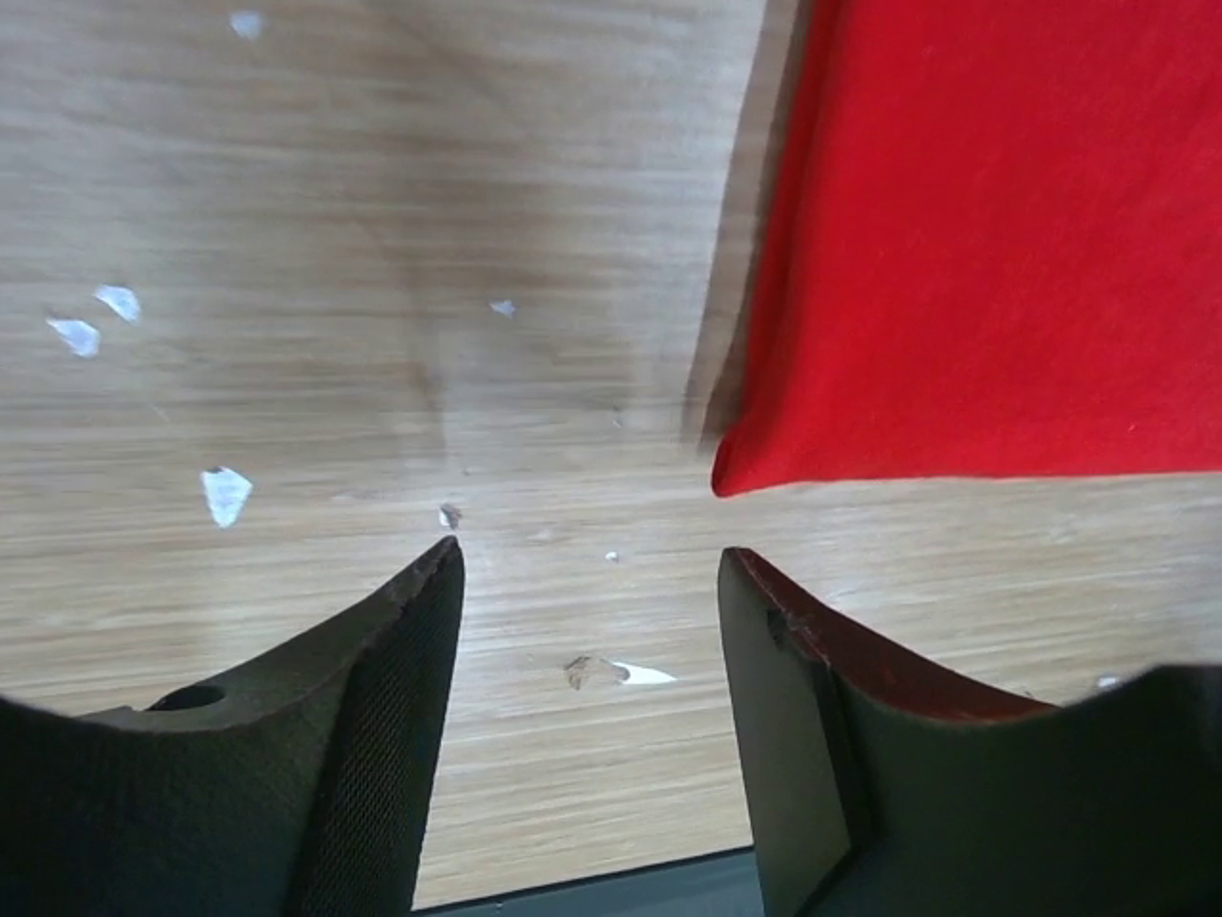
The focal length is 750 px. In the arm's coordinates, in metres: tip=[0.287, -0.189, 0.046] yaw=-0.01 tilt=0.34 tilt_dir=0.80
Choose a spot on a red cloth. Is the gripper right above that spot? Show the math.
Red cloth: at (990, 281)
Spot straight below the gripper: (565, 465)
Offset right in the picture ≈ 0.085 m
Offset up in the picture ≈ 0.044 m
Picture right, in the arm's axes = (cos(yaw), sin(yaw)) = (cos(-0.01), sin(-0.01)) = (1.000, -0.010)
Picture up, in the arm's axes = (-sin(yaw), cos(yaw)) = (0.010, 1.000)
Move = offset right × picture right + offset up × picture up = 0.085 × (1.000, -0.010) + 0.044 × (0.010, 1.000) = (0.085, 0.043) m
Goal = tip + move = (0.287, -0.189) + (0.085, 0.043) = (0.372, -0.146) m
Distance to move = √(0.085² + 0.043²) = 0.095 m
Lined up (within 0.02 m)? 0.095 ≥ 0.02, so no
